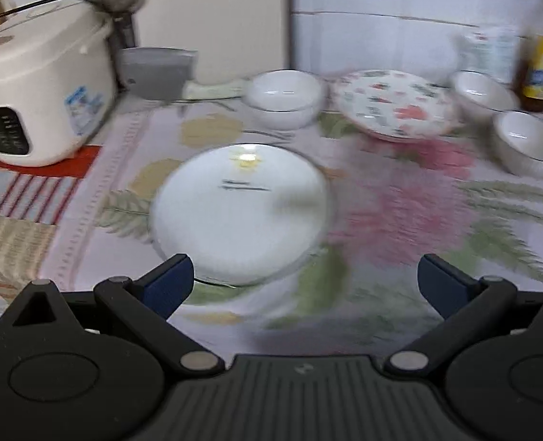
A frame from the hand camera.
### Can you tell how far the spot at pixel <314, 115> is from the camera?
Roughly 48.6 cm.

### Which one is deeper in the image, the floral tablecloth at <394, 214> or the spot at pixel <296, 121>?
The spot at pixel <296, 121>.

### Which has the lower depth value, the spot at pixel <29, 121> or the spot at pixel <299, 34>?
The spot at pixel <29, 121>.

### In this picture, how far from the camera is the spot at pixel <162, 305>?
Roughly 12.0 cm.

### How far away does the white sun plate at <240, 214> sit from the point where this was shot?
Roughly 42.2 cm.

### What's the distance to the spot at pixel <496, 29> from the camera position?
Roughly 46.6 cm.

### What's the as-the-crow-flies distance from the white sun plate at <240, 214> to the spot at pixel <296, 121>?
Roughly 15.8 cm.

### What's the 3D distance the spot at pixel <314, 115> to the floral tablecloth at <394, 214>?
Roughly 18.4 cm.

